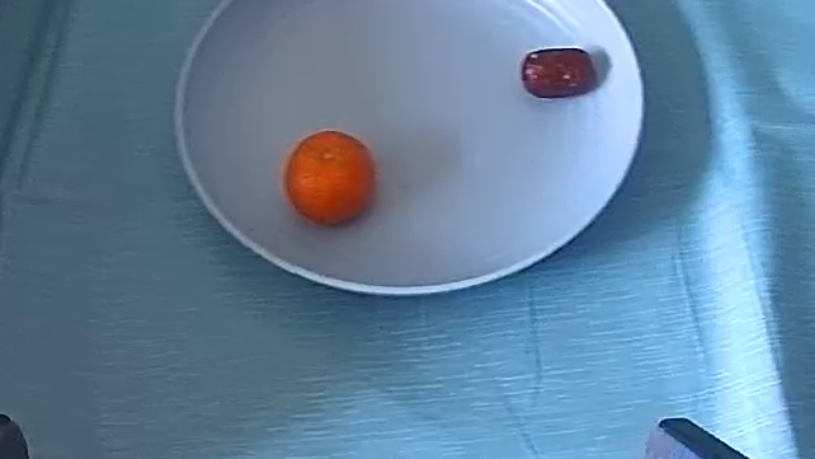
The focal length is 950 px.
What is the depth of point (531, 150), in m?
0.395
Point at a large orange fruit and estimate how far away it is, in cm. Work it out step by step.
Pixel: (330, 171)
Endpoints: (329, 130), (329, 224)
Size in pixels = 224 - 130 = 94 px
True size ≈ 3.8 cm
Distance from the camera = focal length * true size / size in pixels = 950 * 3.8 / 94 = 38.4 cm
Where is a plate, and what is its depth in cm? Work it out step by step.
Pixel: (394, 38)
Endpoints: (175, 109), (641, 109)
Size in pixels = 641 - 175 = 466 px
True size ≈ 19.9 cm
Distance from the camera = focal length * true size / size in pixels = 950 * 19.9 / 466 = 40.6 cm
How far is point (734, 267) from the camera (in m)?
0.355
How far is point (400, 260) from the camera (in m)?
0.375
